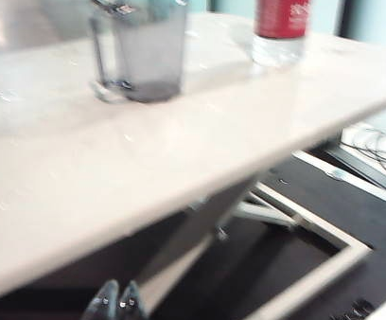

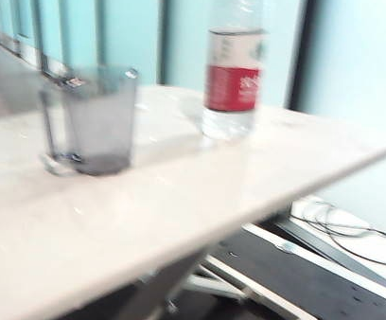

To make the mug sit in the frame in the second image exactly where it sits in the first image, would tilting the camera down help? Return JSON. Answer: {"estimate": "yes"}
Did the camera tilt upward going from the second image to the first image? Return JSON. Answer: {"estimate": "no"}
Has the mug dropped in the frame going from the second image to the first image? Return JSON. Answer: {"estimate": "no"}
